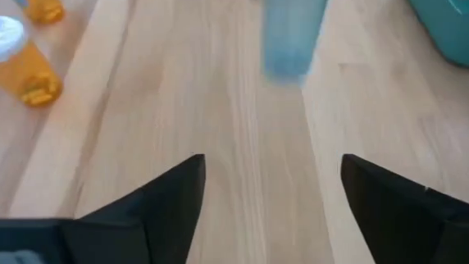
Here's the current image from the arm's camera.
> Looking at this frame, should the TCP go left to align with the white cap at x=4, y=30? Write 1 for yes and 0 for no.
1
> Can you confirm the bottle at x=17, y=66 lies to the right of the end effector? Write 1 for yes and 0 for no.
0
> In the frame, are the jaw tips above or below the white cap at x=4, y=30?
below
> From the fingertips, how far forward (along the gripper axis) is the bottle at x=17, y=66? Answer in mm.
110 millimetres
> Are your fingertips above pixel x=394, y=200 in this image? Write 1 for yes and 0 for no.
1
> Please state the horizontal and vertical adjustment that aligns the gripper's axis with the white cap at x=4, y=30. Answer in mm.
193 millimetres to the left and 48 millimetres up
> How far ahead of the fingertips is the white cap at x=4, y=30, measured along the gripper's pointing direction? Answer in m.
0.112 metres
